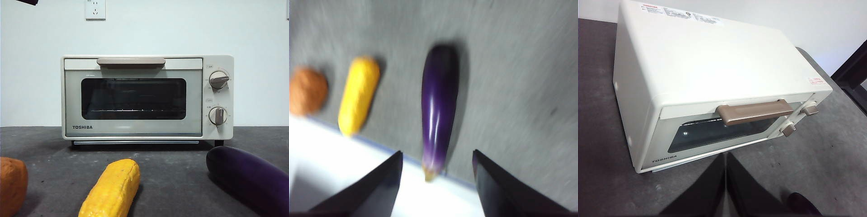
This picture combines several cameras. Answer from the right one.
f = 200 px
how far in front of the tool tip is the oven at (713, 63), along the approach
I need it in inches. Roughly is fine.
8 in along the approach axis.
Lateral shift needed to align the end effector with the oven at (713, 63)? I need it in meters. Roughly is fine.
My estimate is 0.02 m to the left.
